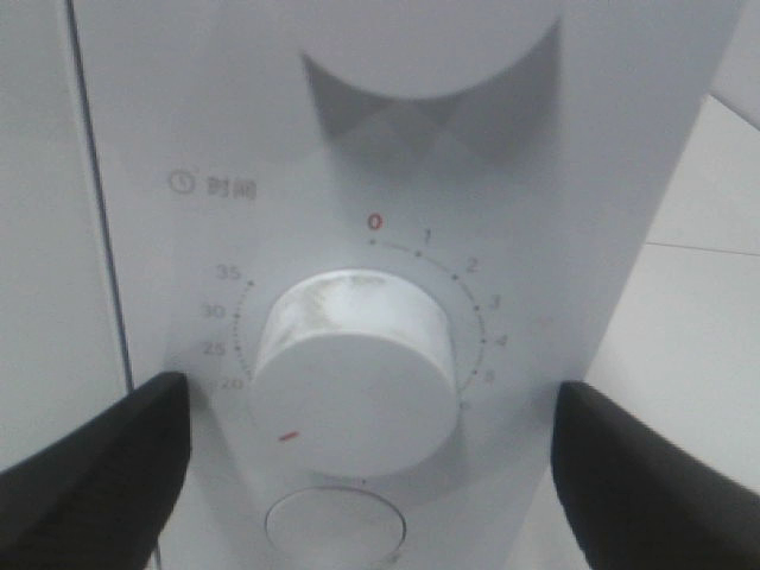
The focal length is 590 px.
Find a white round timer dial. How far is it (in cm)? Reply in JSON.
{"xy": [354, 381], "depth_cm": 9.8}
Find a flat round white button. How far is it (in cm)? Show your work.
Pixel: (334, 523)
Edge pixels: (266, 528), (404, 528)
Apparent span = 404 − 266 = 138 px
Actual span ≈ 3.4 cm
Depth = focal length × actual span / apparent span = 590 × 3.4 / 138 = 14.5 cm
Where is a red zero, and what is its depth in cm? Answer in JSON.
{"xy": [374, 221], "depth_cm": 9.9}
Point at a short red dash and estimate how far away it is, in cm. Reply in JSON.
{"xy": [285, 436], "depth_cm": 10.5}
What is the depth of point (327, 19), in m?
0.07
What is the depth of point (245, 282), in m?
0.11
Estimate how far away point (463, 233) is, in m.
0.10
